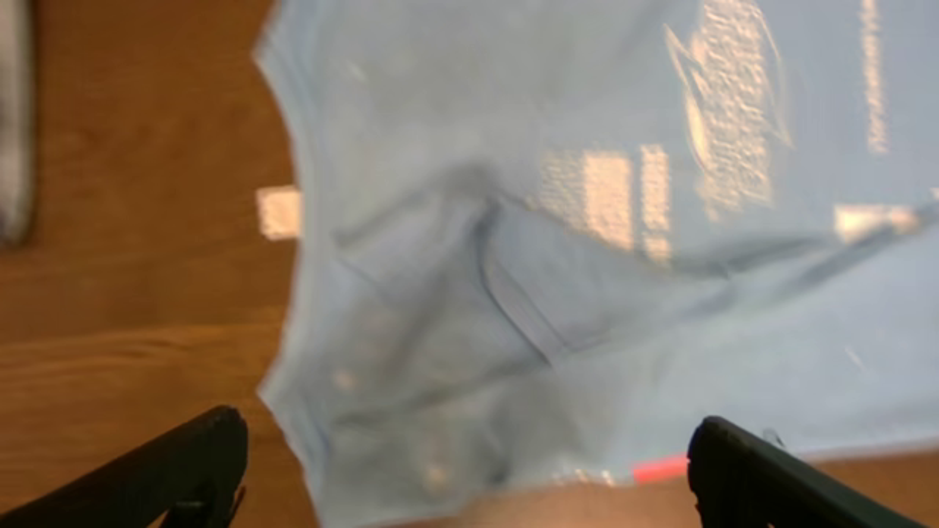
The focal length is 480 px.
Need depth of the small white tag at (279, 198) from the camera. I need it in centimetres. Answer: Roughly 27.5 centimetres
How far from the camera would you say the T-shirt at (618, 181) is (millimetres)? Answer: Roughly 264 millimetres
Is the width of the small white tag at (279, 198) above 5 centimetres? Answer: No
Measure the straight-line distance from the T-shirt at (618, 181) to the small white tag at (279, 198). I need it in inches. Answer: Roughly 7.6 inches
